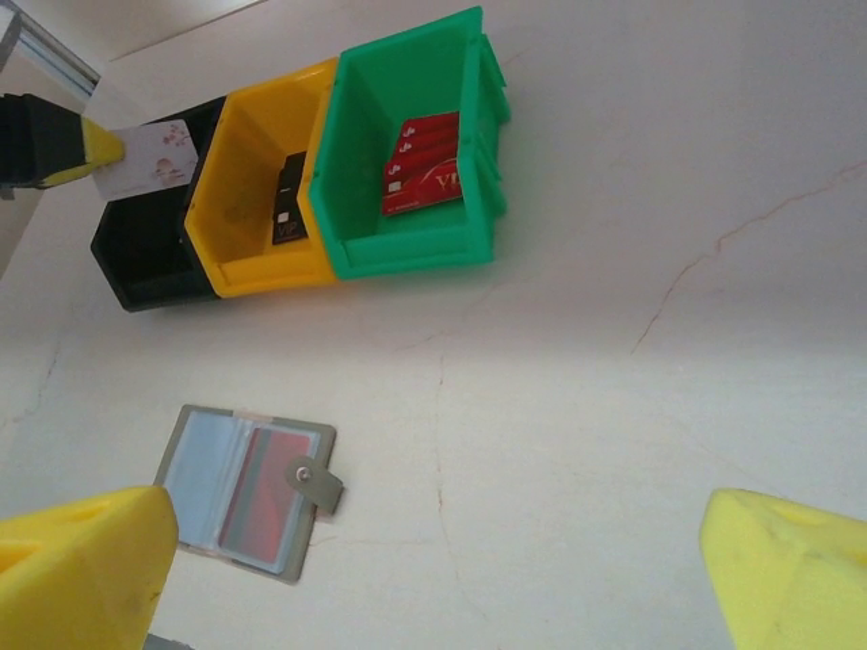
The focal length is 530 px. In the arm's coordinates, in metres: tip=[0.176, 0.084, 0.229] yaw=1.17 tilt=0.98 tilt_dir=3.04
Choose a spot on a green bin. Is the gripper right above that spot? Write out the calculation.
Green bin: pixel (435, 68)
Where the gripper would land: (606, 557)
Gap right in the image ≈ -0.074 m
Gap up in the image ≈ 0.341 m
Image right, in the arm's axes = (cos(yaw), sin(yaw)) = (cos(1.17), sin(1.17)) = (0.390, 0.921)
Image up, in the arm's axes = (-sin(yaw), cos(yaw)) = (-0.921, 0.390)
Move = gap right × image right + gap up × image up = -0.074 × (0.390, 0.921) + 0.341 × (-0.921, 0.390) = (-0.343, 0.065) m
New position = tip + move = (0.176, 0.084) + (-0.343, 0.065) = (-0.167, 0.149) m
Length of the move = √((-0.343)² + 0.065²) = 0.349 m
Lined up (within 0.02 m)? 0.349 ≥ 0.02, so no
